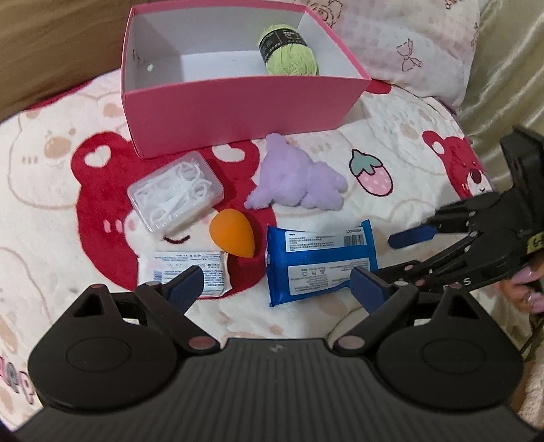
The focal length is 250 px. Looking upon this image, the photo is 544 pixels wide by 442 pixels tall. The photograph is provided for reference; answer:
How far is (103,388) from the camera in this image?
3.7 centimetres

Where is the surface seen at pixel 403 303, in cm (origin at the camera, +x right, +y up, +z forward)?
(4.6, -3.4, 7.9)

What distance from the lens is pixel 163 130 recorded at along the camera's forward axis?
0.223 meters

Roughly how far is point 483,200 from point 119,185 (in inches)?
14.92

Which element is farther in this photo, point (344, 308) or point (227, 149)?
point (227, 149)

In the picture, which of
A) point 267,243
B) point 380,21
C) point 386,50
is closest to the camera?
point 267,243

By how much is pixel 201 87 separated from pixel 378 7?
0.400m

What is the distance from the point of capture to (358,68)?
0.929 feet

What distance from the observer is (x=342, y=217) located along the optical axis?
301 millimetres

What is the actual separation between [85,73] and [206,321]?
0.381m

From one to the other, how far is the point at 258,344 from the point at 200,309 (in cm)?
17.3

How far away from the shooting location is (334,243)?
260 mm

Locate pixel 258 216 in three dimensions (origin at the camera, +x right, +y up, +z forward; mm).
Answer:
(-18, -6, 274)

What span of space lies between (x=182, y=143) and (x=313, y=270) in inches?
7.59

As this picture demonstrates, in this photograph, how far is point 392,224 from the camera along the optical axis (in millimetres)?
316

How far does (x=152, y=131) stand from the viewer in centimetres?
21.8

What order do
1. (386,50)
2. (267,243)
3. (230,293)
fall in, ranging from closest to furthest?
(230,293), (267,243), (386,50)

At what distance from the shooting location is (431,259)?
0.171m

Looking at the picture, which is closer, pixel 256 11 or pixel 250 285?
pixel 250 285

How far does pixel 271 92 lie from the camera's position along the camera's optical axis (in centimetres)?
23.2

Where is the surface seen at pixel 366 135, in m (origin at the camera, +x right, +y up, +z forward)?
(0.142, 0.119, 0.369)

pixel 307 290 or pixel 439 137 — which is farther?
pixel 439 137

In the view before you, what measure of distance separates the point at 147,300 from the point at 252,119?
231 mm
